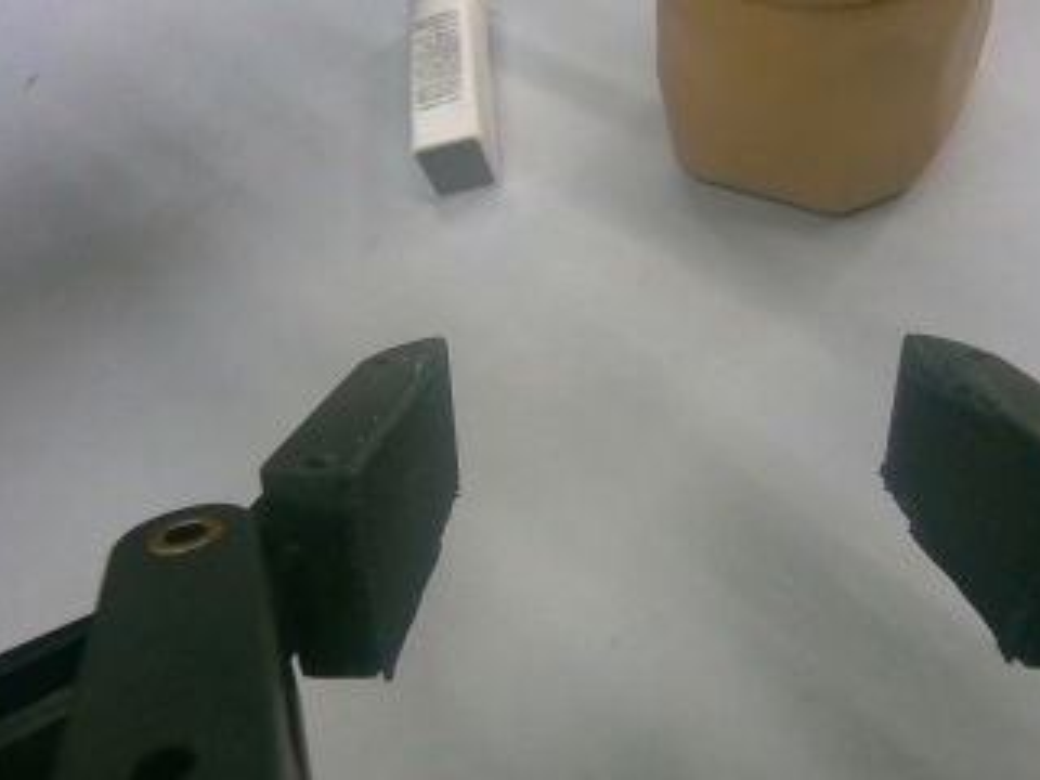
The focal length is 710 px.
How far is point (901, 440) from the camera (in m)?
0.094
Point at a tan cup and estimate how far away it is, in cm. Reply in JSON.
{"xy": [814, 86], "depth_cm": 13.8}
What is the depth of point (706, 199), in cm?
18.3
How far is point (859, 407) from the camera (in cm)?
14.8
